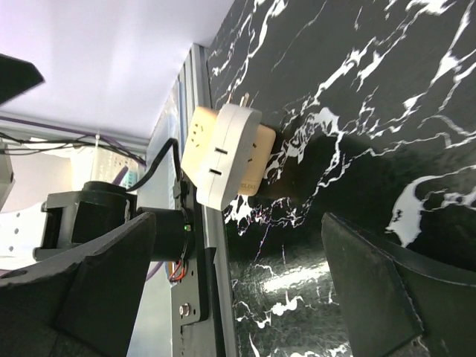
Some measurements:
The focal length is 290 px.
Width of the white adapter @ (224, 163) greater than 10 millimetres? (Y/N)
Y

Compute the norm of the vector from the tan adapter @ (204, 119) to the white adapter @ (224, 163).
approximately 71 millimetres

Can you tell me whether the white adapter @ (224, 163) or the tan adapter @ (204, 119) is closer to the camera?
the white adapter

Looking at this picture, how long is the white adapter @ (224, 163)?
approximately 62 millimetres

